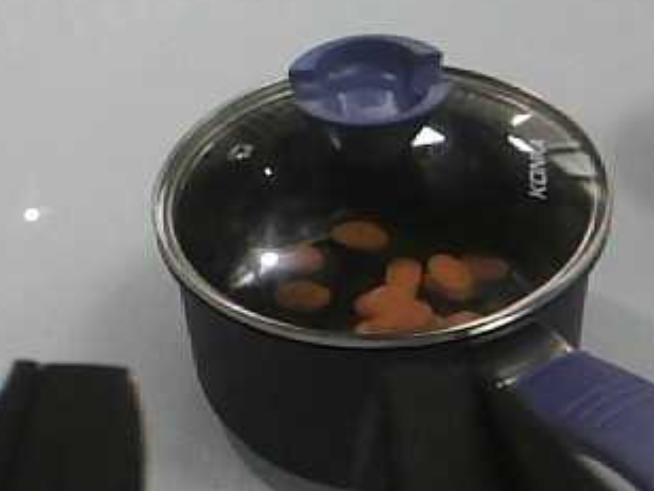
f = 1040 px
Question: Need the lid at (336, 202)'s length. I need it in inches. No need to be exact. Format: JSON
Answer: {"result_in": 7}

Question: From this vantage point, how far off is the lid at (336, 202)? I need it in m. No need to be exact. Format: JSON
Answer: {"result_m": 0.41}

